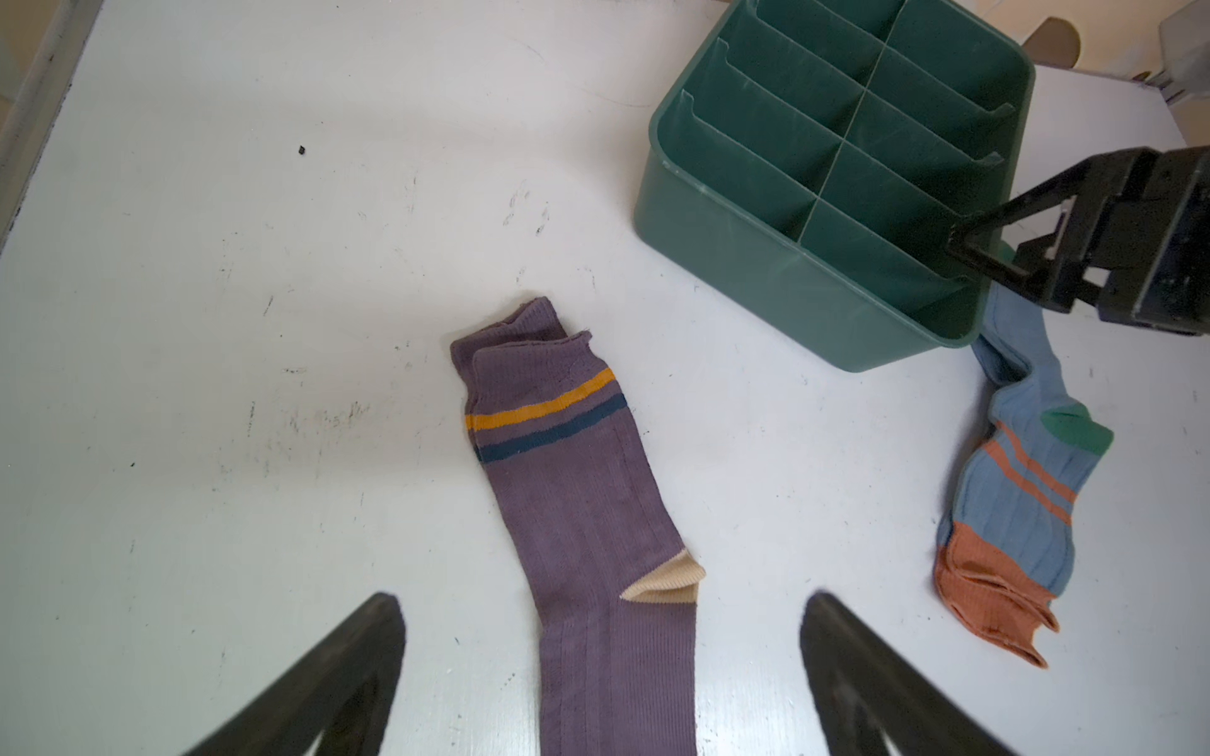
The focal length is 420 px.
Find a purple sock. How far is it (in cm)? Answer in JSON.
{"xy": [590, 523], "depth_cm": 25.5}
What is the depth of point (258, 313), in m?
0.265
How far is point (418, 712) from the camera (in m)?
0.223
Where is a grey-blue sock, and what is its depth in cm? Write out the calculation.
Location: (1021, 498)
Edge pixels: (995, 645), (1051, 348)
Apparent size = sqrt((1051 - 995)^2 + (645 - 348)^2) = 302 px
True size: about 24.7 cm
Depth = focal length * true size / apparent size = 420 * 24.7 / 302 = 34.4 cm
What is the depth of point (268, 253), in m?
0.276
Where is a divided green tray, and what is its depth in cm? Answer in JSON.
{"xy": [785, 288], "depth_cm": 28.4}
